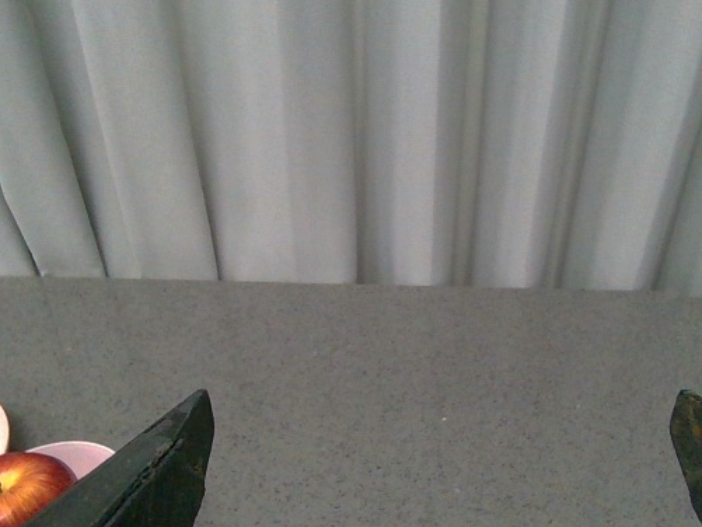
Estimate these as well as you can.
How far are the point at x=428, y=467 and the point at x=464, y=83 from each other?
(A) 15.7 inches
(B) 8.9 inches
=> (A) 15.7 inches
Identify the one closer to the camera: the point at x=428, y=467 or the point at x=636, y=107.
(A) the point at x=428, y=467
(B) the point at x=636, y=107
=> (A) the point at x=428, y=467
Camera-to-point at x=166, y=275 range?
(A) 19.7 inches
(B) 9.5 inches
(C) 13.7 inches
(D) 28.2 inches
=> (D) 28.2 inches
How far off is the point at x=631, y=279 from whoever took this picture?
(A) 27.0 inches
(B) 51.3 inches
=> (A) 27.0 inches
